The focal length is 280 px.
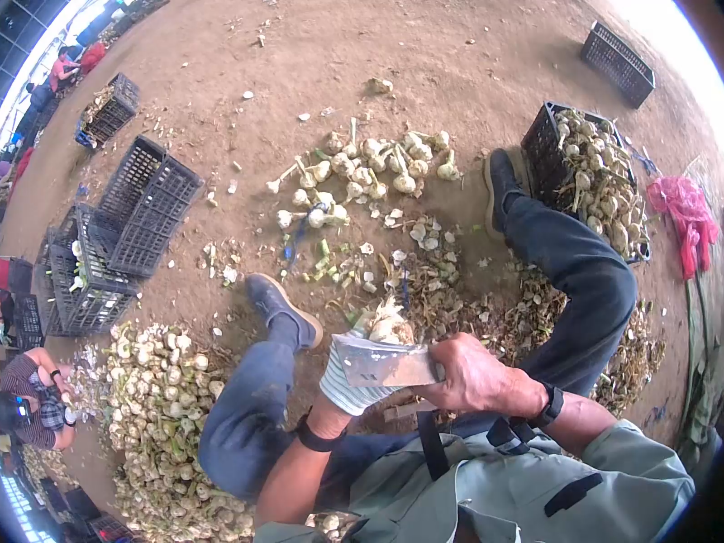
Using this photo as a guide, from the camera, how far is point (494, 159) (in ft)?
2.31

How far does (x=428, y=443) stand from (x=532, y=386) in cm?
20.6

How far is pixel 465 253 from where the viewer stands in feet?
2.43

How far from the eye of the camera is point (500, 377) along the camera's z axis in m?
0.27

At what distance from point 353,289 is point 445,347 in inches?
18.85

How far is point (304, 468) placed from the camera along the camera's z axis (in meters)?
0.28

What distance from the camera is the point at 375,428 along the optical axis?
69.4cm

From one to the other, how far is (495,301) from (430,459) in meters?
0.48

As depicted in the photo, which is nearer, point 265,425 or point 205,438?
point 205,438

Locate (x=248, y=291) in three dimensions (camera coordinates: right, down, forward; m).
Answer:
(-0.341, 0.062, 0.790)

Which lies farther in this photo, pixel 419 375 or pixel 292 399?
pixel 292 399

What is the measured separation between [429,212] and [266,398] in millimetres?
627

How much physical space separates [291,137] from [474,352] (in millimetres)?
884

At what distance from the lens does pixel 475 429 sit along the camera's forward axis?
0.40 m

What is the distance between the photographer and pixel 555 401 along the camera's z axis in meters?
0.23

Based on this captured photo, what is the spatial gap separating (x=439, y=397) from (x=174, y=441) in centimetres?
82.2

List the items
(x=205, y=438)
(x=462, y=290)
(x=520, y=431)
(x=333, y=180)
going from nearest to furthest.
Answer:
(x=520, y=431) → (x=205, y=438) → (x=462, y=290) → (x=333, y=180)

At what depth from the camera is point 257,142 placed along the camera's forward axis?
87.5 centimetres

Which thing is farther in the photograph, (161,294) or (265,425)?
(161,294)

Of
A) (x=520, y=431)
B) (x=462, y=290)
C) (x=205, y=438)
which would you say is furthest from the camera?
(x=462, y=290)

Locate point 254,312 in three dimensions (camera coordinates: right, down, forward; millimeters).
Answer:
(-323, 126, 792)

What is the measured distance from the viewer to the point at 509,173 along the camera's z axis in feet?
2.25

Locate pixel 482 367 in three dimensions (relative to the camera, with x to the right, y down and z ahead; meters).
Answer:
(0.132, 0.104, 0.269)
